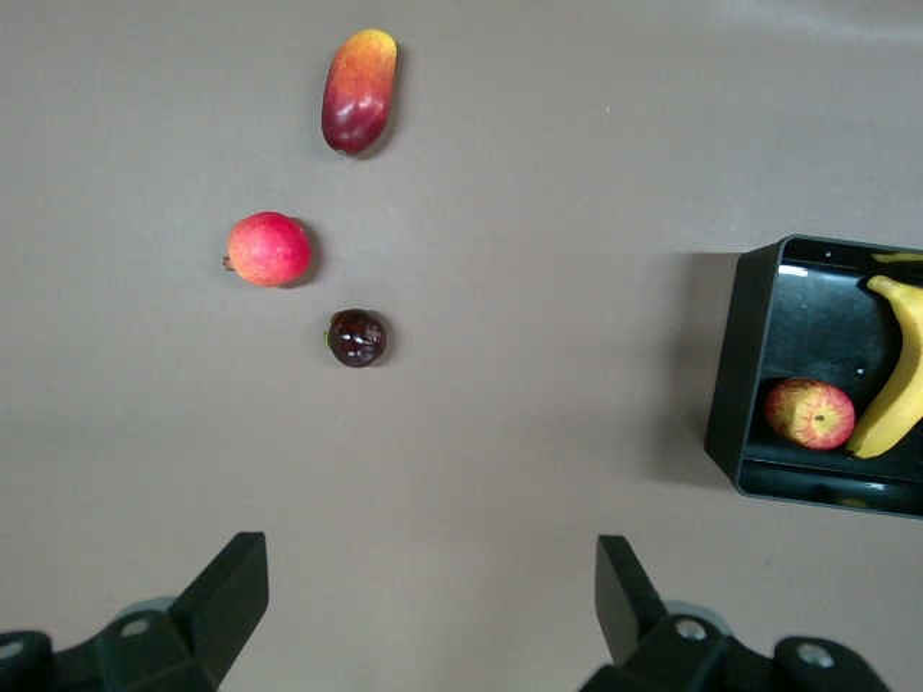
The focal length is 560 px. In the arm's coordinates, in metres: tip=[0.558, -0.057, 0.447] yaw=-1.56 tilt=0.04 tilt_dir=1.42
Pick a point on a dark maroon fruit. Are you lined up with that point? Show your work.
Dark maroon fruit: at (356, 338)
Where the gripper would land: (473, 375)
Error right in the picture ≈ -0.116 m
Error up in the picture ≈ 0.045 m
Picture right, in the arm's axes = (cos(yaw), sin(yaw)) = (cos(-1.56), sin(-1.56)) = (0.011, -1.000)
Picture up, in the arm's axes = (-sin(yaw), cos(yaw)) = (1.000, 0.011)
Move = error right * picture right + error up * picture up = -0.116 * (0.011, -1.000) + 0.045 * (1.000, 0.011) = (0.044, 0.116) m
New position = tip + move = (0.558, -0.057) + (0.044, 0.116) = (0.602, 0.059) m
Length of the move = sqrt(0.044^2 + 0.116^2) = 0.124 m
Lined up (within 0.02 m)? 0.124 >= 0.02, so no
